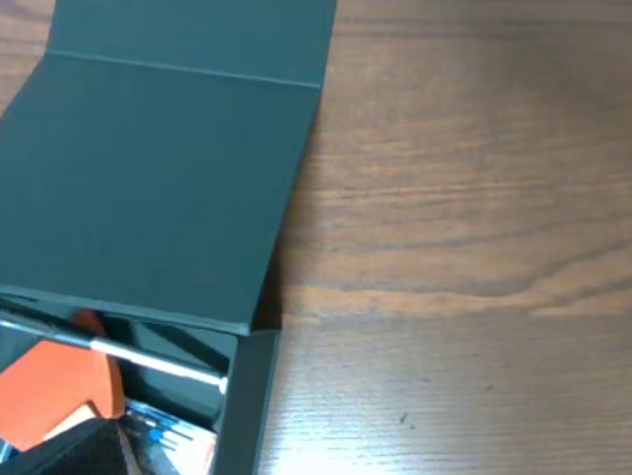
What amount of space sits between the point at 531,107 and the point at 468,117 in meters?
0.04

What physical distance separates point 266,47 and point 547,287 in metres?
0.25

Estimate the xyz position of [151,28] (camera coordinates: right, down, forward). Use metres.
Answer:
(-0.115, -0.148, 0.416)

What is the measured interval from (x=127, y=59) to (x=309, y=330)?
231mm

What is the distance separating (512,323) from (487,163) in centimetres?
10.8

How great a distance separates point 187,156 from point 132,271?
0.279 ft

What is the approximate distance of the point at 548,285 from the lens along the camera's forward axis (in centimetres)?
35.0

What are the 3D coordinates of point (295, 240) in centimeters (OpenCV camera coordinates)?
(-1.3, 0.2, 38.2)

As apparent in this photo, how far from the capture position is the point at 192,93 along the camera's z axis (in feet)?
1.30

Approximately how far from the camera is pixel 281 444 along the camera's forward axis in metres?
0.37

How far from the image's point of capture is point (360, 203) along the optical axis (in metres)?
0.38

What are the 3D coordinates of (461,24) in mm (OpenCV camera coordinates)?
(101, -147, 379)

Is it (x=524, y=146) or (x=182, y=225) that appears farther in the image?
(x=524, y=146)

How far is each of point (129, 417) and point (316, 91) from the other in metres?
0.25

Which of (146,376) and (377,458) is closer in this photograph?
(377,458)

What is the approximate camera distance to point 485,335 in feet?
1.16

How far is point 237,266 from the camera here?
31.7 centimetres

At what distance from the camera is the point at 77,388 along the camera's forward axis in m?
0.36

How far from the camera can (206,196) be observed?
1.134 ft

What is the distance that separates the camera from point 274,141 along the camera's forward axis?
0.37 meters
